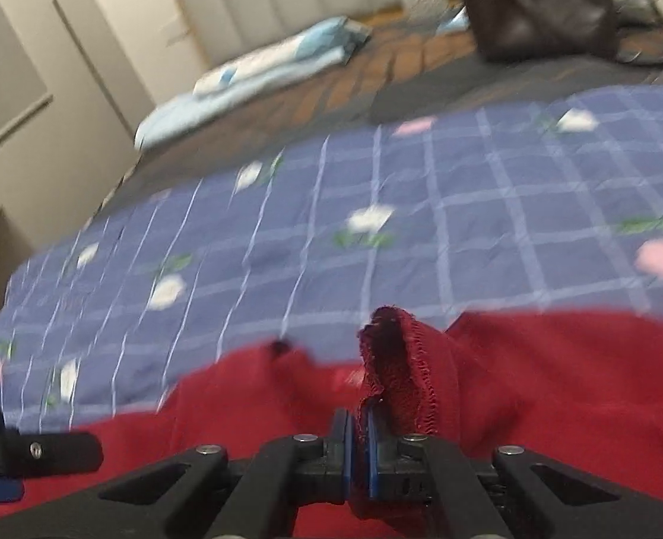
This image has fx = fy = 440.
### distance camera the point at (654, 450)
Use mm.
183 mm

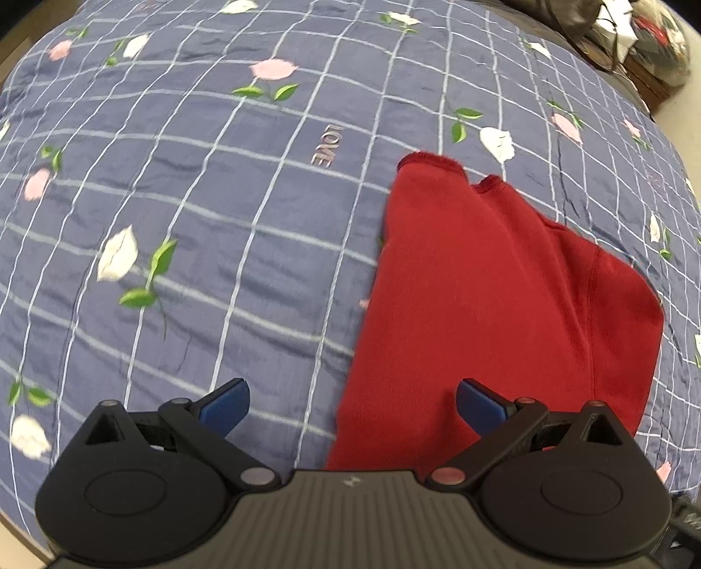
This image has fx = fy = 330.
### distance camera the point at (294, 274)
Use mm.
239 mm

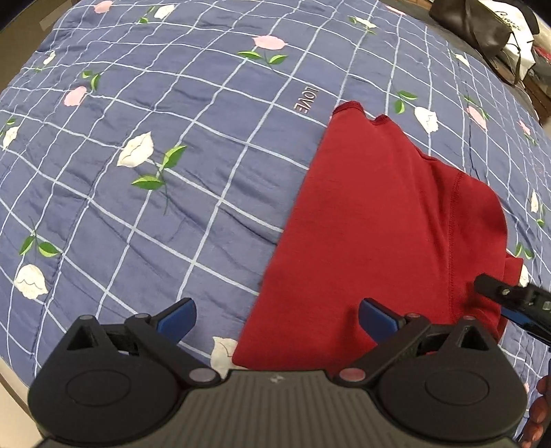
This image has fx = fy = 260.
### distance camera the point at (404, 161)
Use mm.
238 mm

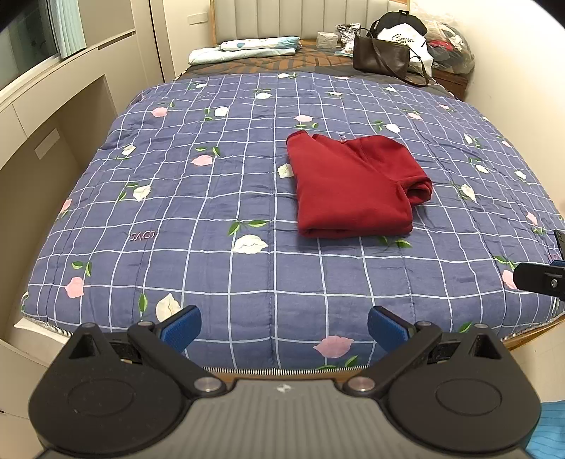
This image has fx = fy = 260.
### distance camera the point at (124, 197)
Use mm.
496 mm

